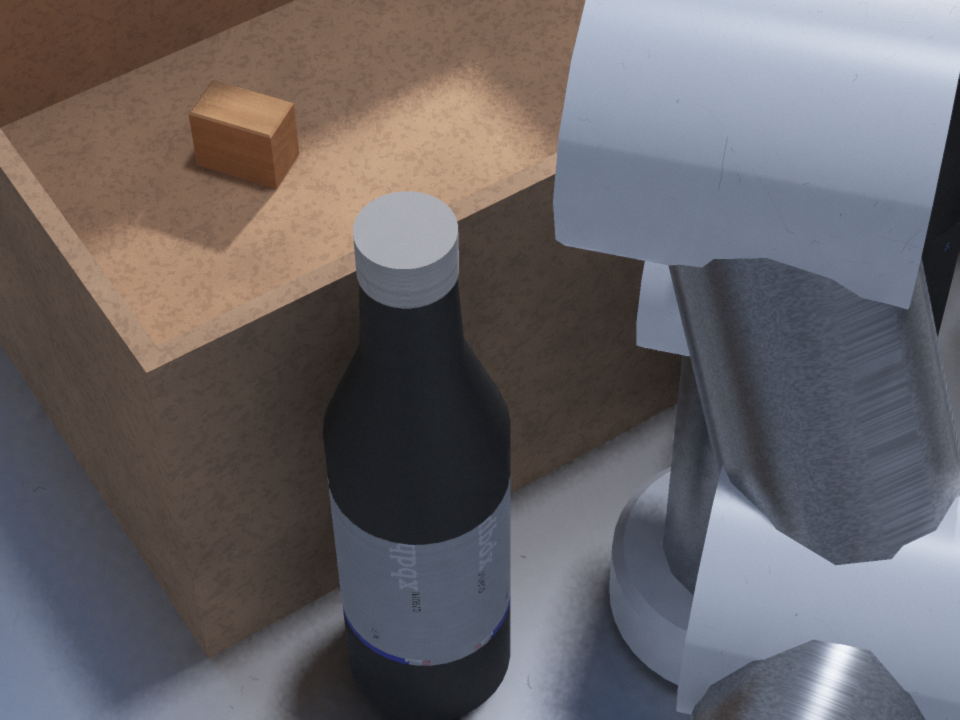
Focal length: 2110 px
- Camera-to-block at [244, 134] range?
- Close to 90.3 centimetres.
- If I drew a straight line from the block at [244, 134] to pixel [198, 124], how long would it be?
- 2.2 centimetres or so.
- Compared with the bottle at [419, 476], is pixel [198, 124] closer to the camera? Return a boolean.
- False
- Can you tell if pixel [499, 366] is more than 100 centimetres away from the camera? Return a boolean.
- False
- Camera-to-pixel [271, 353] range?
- The camera is 67.6 centimetres from pixel [271, 353].
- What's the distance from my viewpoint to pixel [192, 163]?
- Its depth is about 93.5 centimetres.
